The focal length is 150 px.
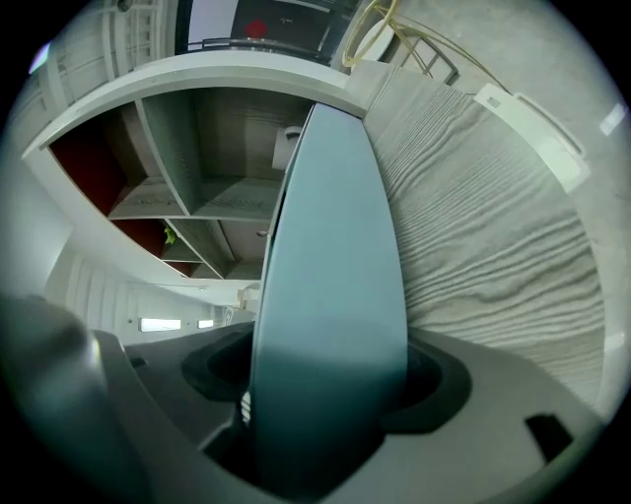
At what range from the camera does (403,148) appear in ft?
0.294

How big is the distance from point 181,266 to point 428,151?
0.955m

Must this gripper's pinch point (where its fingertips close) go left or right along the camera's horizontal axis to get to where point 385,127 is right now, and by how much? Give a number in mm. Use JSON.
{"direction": "right", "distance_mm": 66}

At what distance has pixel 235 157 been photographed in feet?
0.914

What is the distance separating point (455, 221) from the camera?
0.061 metres

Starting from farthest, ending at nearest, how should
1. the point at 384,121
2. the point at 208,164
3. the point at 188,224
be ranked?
the point at 188,224
the point at 208,164
the point at 384,121

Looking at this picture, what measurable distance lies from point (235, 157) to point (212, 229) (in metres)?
0.350

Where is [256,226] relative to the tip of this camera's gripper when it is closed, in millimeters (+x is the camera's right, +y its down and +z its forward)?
(-241, -150, 456)

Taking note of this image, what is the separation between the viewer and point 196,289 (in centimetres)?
173.4

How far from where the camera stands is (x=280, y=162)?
252 millimetres

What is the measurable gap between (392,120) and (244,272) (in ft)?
3.078

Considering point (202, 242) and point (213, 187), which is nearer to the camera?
point (213, 187)

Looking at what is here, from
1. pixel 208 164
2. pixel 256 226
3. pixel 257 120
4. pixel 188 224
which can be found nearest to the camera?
pixel 257 120

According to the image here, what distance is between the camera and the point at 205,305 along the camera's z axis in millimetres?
3182

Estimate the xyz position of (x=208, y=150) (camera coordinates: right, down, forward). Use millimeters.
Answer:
(-241, -221, 243)

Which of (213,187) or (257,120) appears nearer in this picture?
(257,120)

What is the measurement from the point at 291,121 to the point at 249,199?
0.192 m

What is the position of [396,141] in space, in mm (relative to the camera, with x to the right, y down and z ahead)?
(62, -88, 95)

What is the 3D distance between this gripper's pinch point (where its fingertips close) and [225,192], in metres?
0.350

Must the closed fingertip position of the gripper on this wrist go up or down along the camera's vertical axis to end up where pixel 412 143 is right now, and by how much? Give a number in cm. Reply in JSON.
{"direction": "up", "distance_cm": 13.0}

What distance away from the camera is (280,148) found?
0.225 metres

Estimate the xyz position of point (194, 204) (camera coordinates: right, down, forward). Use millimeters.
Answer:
(-275, -104, 265)

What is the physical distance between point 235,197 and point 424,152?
362 millimetres

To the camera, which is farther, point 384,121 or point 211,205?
point 211,205

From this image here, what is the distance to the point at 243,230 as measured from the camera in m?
0.572

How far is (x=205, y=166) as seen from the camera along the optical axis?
273 millimetres

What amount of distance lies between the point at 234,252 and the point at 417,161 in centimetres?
84.6
